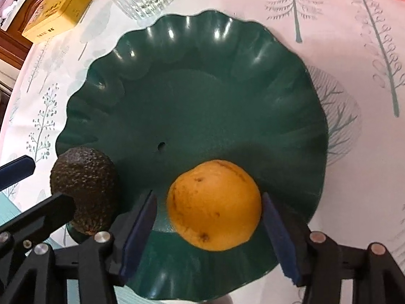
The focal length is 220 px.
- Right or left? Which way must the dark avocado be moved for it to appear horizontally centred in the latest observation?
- right
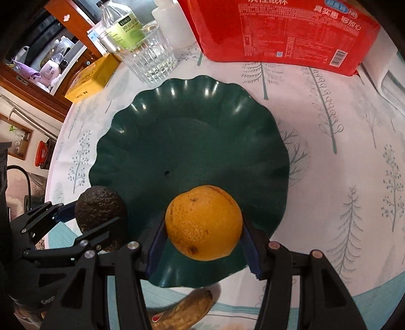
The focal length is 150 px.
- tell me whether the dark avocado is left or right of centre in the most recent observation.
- left
